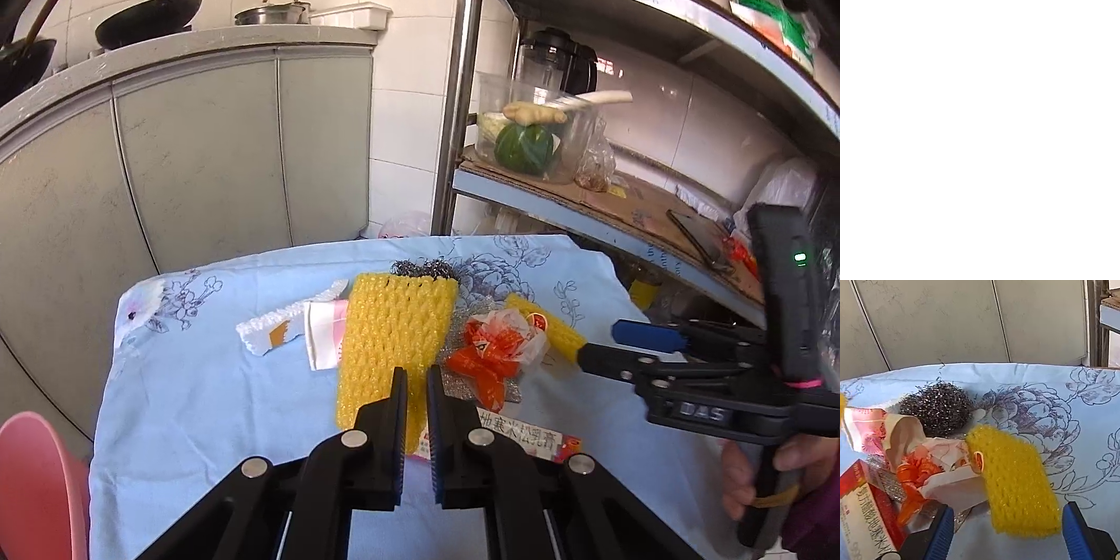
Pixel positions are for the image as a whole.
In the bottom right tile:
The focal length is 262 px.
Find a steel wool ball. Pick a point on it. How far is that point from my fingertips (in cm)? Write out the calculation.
Where the fingertips would meet: pixel (1009, 513), depth ≈ 12.9 cm
Steel wool ball: pixel (937, 410), depth ≈ 21.2 cm
Ahead = object depth − fingertip depth = 21.2 − 12.9 = 8.3 cm
Right of the fingertips ≈ -6.0 cm
Down from the fingertips ≈ -6.2 cm
Distance = √(ahead² + right² + down²) = √(8.3² + (-6.0)² + (-6.2)²) = 12.0 cm
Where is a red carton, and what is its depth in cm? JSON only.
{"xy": [867, 514], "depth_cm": 16.3}
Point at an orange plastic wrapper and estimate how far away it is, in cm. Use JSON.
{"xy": [918, 476], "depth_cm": 16.1}
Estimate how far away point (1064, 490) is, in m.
0.19
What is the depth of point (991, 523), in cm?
17.9
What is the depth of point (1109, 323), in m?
0.38
